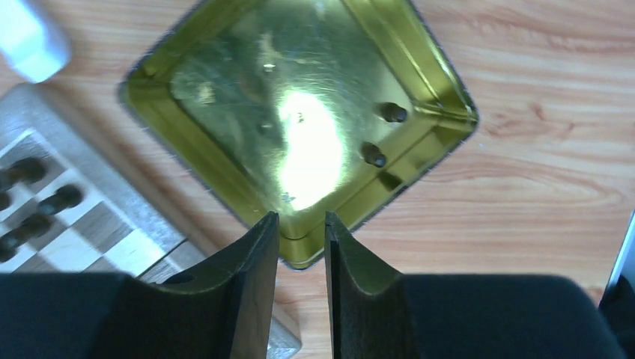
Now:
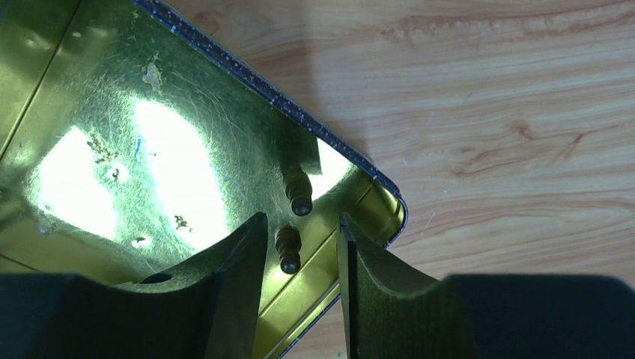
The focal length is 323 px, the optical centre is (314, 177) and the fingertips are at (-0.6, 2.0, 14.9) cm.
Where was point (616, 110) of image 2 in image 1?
[597, 112]
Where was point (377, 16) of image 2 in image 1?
[465, 8]
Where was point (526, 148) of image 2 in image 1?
[538, 125]
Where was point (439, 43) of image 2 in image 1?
[498, 37]
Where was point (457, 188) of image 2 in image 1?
[489, 144]
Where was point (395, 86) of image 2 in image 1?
[465, 58]
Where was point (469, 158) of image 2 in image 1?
[501, 123]
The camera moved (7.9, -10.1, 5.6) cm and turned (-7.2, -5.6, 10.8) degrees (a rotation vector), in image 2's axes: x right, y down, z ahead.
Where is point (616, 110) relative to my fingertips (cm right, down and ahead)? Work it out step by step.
Same point in image 1: (597, 112)
Lens distortion: small
Without the rotation = (597, 112) rotated by (7.2, 5.6, -10.8) degrees = (649, -4)
Shift in y = -4 − 110 = -114 px
Pixels from centre = -4 − 177 = -181 px
Depth = (focal length × move down − pixels from centre × move ahead) ÷ shift = (323 × (-10.1) − (-181) × 5.6) ÷ (-114) = (-3262.3 − (-1013.6)) ÷ (-114) = -2248.7 ÷ (-114) = 19.7 cm
Right of the camera ≈ 18.6 cm
Down from the camera ≈ -4.2 cm
Offset = (right, down, depth) − fingertips = (18.6, -4.2, 19.7) − (-0.6, 2.0, 14.9) = (19.2, -6.2, 4.8) cm
Would closing now pinch that exact spot? no
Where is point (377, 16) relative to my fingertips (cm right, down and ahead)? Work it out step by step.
Same point in image 1: (465, 8)
Lens distortion: small
Without the rotation = (465, 8) rotated by (7.2, 5.6, -10.8) degrees = (477, -91)
Shift in y = -91 − 16 = -107 px
Pixels from centre = -91 − 177 = -268 px
Depth = (focal length × move down − pixels from centre × move ahead) ÷ shift = (323 × (-10.1) − (-268) × 5.6) ÷ (-107) = (-3262.3 − (-1500.8)) ÷ (-107) = -1761.5 ÷ (-107) = 16.5 cm
Right of the camera = (x − centre x) × depth ÷ focal length = (377 − 314) × 16.5 ÷ 323 = 3.2 cm
Down from the camera = (y − centre y) × depth ÷ focal length = (16 − 177) × 16.5 ÷ 323 = -8.2 cm
Offset = (right, down, depth) − fingertips = (3.2, -8.2, 16.5) − (-0.6, 2.0, 14.9) = (3.8, -10.2, 1.6) cm
Would closing now pinch that exact spot? no
